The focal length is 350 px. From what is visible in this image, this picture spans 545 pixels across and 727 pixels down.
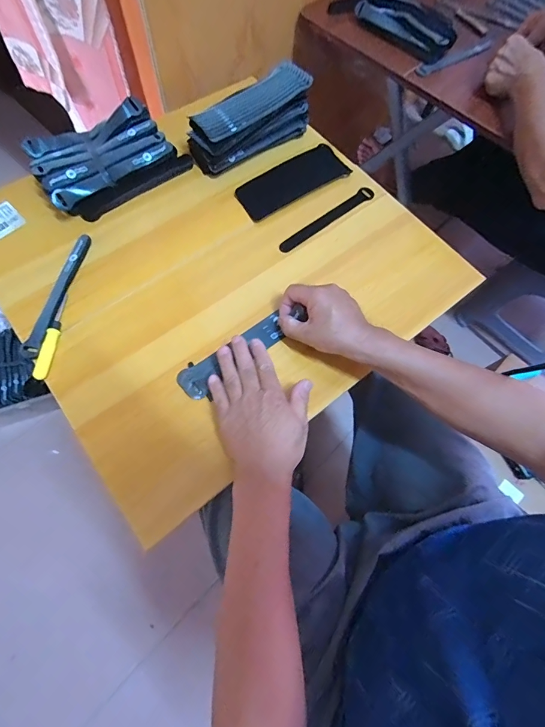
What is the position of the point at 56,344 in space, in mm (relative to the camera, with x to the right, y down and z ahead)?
(-285, -25, 457)

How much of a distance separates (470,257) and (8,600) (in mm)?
1420

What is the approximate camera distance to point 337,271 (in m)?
0.538

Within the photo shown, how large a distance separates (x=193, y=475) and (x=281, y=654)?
201 millimetres

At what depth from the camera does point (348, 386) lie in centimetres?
47.8

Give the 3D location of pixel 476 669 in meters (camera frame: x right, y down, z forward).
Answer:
(0.136, 0.204, 0.236)

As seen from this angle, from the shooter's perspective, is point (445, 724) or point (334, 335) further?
point (334, 335)

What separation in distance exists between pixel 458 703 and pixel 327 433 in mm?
764

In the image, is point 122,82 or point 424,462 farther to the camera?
point 122,82

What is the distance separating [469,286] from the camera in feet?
1.711

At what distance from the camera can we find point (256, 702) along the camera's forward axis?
264mm

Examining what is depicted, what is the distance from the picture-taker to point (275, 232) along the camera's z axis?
1.840ft

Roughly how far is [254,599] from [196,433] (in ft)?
0.645

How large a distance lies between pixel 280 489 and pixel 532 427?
0.841 feet

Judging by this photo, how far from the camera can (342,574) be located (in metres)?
0.439

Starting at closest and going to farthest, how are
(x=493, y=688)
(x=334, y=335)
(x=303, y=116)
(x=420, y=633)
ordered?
(x=493, y=688), (x=420, y=633), (x=334, y=335), (x=303, y=116)

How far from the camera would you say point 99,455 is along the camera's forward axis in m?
0.408

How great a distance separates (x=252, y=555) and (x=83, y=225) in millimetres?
524

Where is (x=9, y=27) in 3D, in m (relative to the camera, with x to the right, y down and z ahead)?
(-0.485, -0.618, 0.640)

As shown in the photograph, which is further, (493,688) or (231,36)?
(231,36)

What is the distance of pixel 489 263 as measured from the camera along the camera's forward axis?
0.896 meters

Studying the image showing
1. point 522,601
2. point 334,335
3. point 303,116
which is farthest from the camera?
point 303,116

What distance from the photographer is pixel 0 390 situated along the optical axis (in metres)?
0.856
